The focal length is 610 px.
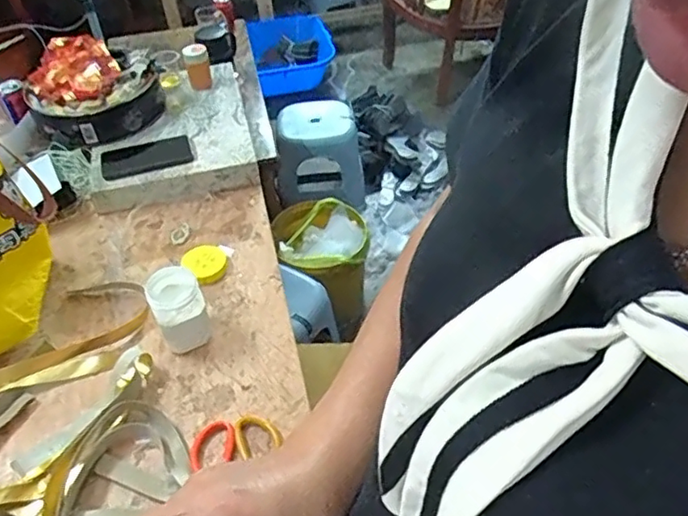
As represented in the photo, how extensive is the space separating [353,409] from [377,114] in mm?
2044

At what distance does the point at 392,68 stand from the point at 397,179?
2.968 feet

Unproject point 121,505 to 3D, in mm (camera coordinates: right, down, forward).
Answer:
(-255, 283, 679)

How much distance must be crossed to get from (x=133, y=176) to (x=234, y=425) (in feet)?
1.73

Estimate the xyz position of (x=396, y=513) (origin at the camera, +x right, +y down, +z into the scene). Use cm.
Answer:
(2.1, 10.4, 24.9)

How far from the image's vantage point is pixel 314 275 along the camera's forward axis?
152.0 centimetres

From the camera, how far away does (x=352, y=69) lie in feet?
9.28

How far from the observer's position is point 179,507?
30.1cm

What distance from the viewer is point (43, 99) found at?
1.15 meters

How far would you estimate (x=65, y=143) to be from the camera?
1.13 meters

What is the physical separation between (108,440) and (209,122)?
0.65 metres

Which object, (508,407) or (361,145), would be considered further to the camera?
(361,145)

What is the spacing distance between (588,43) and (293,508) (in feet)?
0.81

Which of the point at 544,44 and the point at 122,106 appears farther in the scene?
the point at 122,106

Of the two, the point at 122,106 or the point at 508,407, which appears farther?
the point at 122,106

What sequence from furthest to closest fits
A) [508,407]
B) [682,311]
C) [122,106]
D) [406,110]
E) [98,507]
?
[406,110] → [122,106] → [98,507] → [508,407] → [682,311]

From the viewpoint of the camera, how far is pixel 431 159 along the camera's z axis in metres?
2.21

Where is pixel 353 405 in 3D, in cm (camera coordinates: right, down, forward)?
(0.6, 8.8, 36.5)

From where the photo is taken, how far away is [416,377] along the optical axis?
21.8 centimetres

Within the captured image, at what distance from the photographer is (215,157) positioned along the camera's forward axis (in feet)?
3.56

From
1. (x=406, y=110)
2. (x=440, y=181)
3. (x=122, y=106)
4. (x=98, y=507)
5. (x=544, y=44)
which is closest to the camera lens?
(x=544, y=44)

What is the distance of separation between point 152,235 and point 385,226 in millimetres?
1107

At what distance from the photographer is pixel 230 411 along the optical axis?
77.1 centimetres
